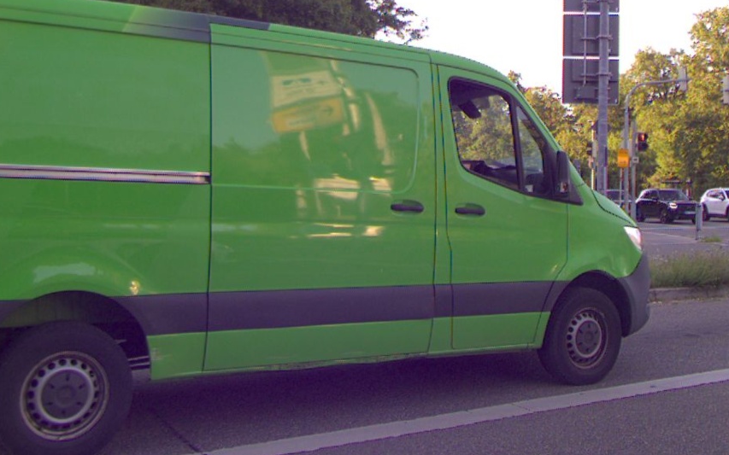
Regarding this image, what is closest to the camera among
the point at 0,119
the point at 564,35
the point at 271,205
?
the point at 0,119

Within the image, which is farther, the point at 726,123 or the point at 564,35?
the point at 726,123

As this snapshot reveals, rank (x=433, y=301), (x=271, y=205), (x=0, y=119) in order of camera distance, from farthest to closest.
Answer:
(x=433, y=301) > (x=271, y=205) > (x=0, y=119)

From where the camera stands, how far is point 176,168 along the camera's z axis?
4.64m

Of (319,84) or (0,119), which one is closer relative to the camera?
(0,119)

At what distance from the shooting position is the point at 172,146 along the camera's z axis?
15.1ft

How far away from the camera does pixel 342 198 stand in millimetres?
5114

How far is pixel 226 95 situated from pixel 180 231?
79 cm

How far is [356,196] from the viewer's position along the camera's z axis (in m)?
5.16

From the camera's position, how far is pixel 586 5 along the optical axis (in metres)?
32.0

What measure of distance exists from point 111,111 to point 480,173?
2.84 meters

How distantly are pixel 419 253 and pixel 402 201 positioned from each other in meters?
0.36

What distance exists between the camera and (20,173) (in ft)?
13.8

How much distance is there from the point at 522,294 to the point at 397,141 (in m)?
1.39

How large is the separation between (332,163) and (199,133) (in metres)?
0.86

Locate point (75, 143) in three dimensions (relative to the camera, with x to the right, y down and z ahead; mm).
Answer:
(-1488, -416, 4350)

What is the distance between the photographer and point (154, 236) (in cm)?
453

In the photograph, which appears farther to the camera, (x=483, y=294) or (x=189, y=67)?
(x=483, y=294)

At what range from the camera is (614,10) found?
31763 millimetres

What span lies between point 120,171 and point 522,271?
2.81 meters

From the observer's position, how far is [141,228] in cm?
450

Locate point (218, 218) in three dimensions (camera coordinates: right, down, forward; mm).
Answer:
(-814, -47, 4714)

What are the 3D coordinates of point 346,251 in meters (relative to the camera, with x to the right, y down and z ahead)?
(-0.11, 0.14, 5.12)
